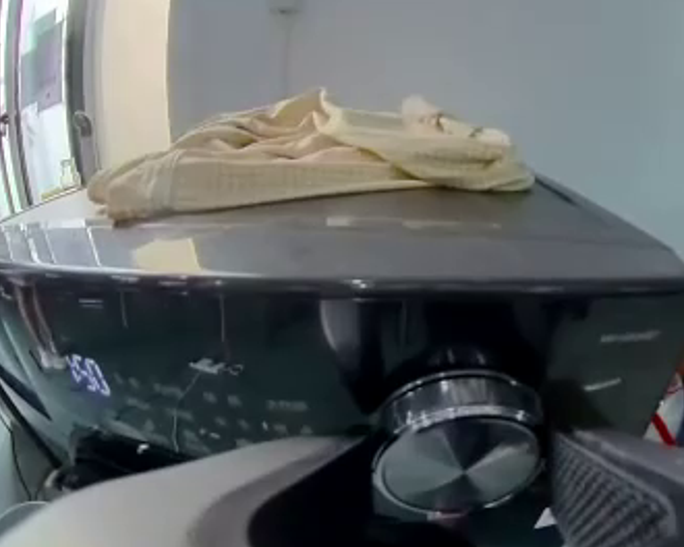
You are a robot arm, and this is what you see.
How much depth separates the round silver dial at 457,446 from the spot at 380,71?
61.4cm
Could you estimate how far the spot at 465,81 is from the camera?
65.8cm
how far away is the spot at 380,81 from the camera in this shot
72.1cm
Is the spot at 546,382 set back farther from the camera than the spot at 247,108?
Nope
